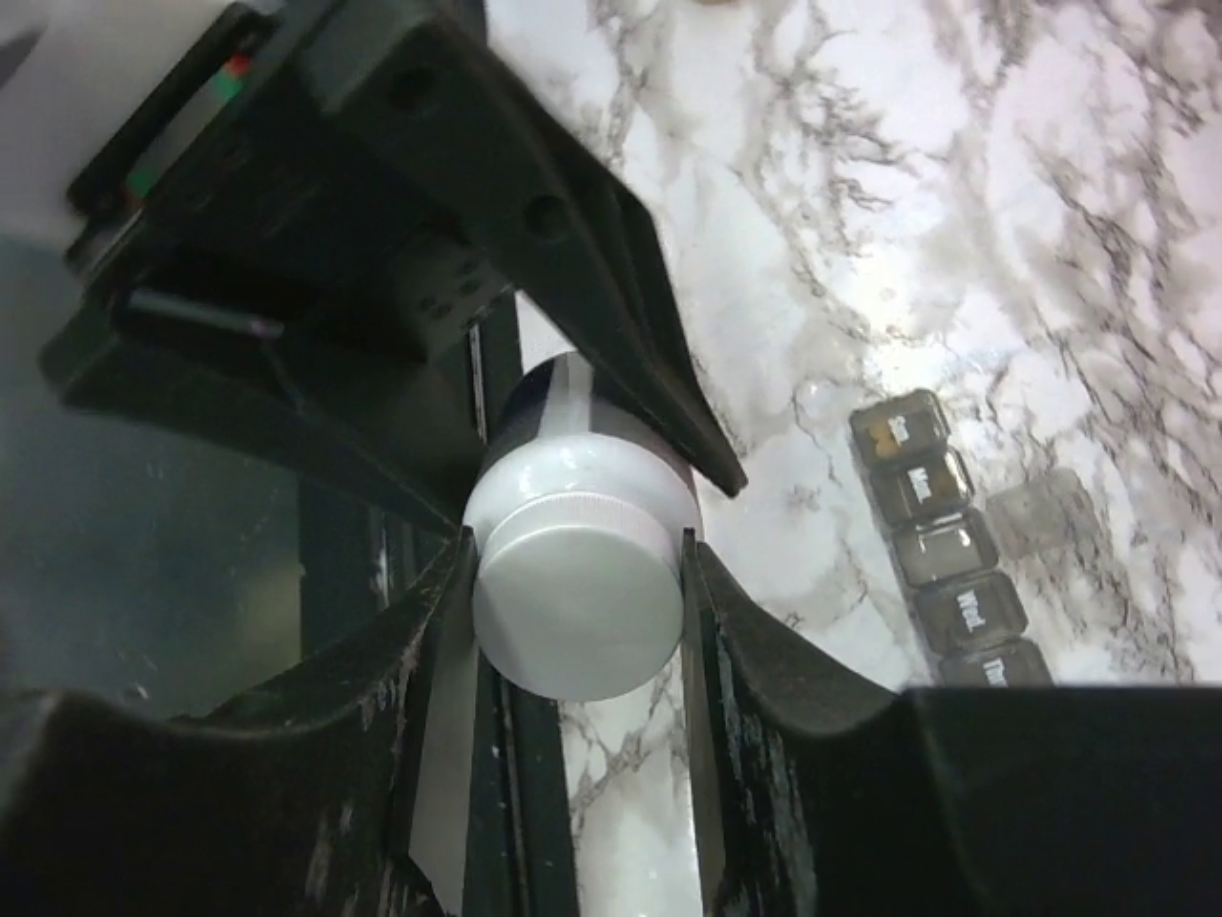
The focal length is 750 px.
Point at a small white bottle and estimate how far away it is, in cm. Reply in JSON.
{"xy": [583, 505], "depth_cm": 13.2}
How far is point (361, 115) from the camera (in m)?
0.110
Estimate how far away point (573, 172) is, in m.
0.160
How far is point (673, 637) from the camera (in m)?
0.137
